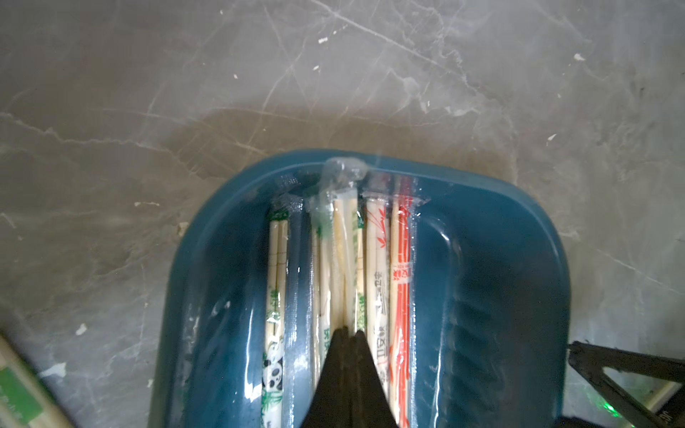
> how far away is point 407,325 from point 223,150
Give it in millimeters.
Around 143 millimeters, point to point.
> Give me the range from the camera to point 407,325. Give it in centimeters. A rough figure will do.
The depth is 14 centimeters.
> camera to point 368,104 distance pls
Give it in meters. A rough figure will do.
Somewhere near 0.15 meters.
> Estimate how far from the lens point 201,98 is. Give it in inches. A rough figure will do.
Close to 5 inches.
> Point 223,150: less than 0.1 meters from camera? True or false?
false
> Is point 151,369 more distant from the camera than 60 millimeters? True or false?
true
